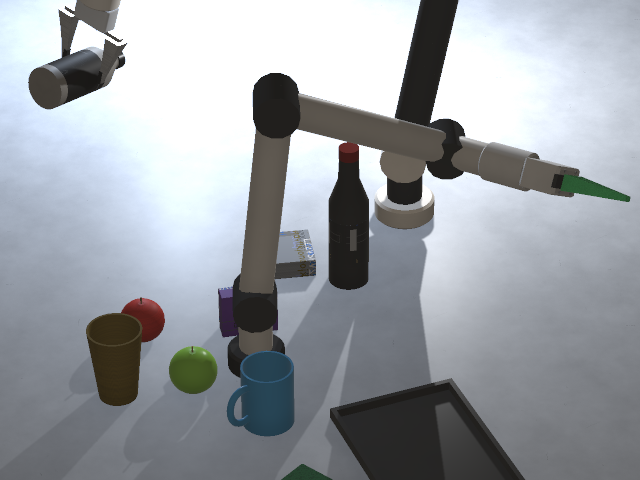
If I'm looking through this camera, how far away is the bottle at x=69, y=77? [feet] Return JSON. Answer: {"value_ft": 11.7}
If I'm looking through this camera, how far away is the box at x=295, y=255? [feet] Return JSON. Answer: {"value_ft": 11.7}
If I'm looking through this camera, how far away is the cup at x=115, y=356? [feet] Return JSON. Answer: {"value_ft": 10.6}
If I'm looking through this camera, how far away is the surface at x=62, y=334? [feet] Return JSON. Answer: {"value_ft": 11.3}
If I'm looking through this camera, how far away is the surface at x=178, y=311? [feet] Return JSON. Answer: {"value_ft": 11.4}
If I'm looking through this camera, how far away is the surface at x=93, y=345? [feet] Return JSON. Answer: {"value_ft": 10.6}
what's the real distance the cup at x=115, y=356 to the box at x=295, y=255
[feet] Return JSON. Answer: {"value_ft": 1.4}
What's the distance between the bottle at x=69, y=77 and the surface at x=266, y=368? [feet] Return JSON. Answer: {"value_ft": 2.0}
